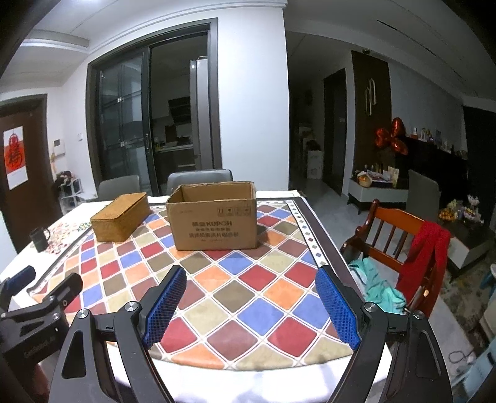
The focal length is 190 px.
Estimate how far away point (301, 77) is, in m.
3.268
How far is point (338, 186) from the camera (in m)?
2.958
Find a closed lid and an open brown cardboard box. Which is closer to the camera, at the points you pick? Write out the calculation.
Closed lid: at (118, 206), depth ≈ 60.3 cm
Open brown cardboard box: at (215, 222), depth ≈ 47.3 cm
Compare the depths: 47.3 < 60.3
Answer: open brown cardboard box
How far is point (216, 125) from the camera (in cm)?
148.6
